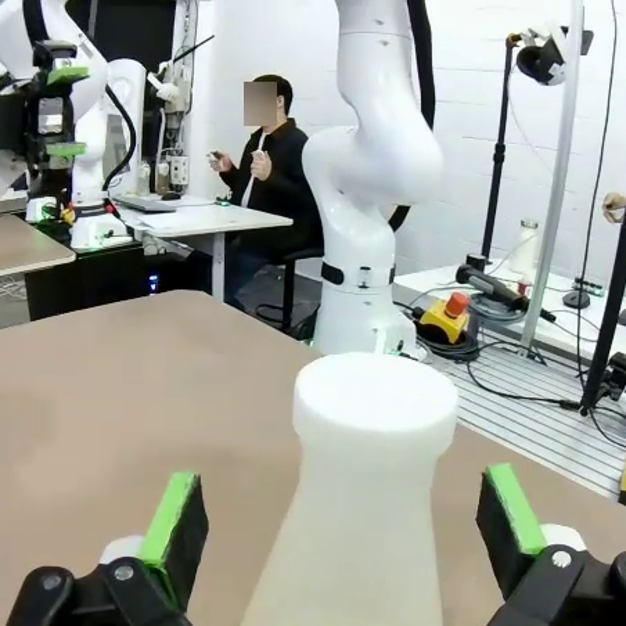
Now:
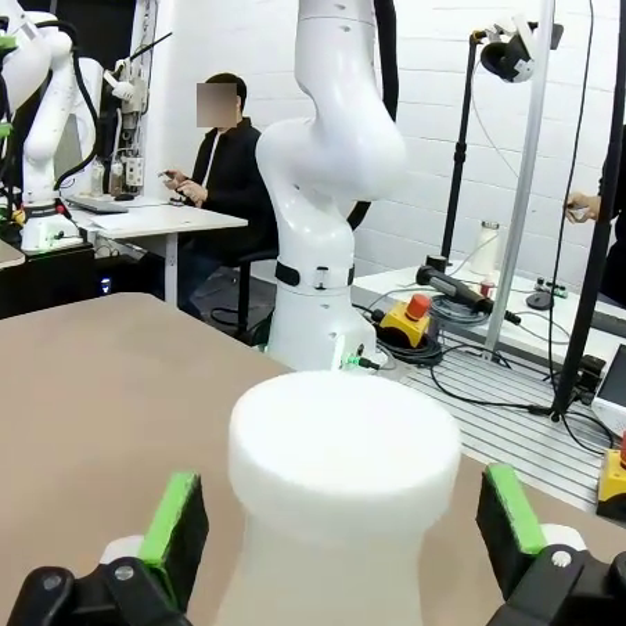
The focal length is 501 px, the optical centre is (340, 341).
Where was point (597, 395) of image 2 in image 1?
[625, 391]
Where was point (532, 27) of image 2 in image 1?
[564, 31]
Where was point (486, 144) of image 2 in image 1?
[525, 143]
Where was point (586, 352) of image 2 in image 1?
[617, 349]
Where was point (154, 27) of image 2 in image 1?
[195, 28]
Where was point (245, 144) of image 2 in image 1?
[291, 145]
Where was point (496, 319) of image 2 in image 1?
[532, 317]
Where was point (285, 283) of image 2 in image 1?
[330, 281]
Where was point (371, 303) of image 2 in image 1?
[412, 301]
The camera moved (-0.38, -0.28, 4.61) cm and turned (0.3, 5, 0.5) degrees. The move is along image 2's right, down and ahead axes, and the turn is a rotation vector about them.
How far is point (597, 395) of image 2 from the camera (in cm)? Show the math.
Match in image 1: (625, 391)
Lens distortion: too large to triangulate
Estimated depth ≈ 70.3 cm
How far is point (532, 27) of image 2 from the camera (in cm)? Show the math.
Match in image 1: (564, 31)
Lens distortion: too large to triangulate
Estimated depth ≈ 96.2 cm
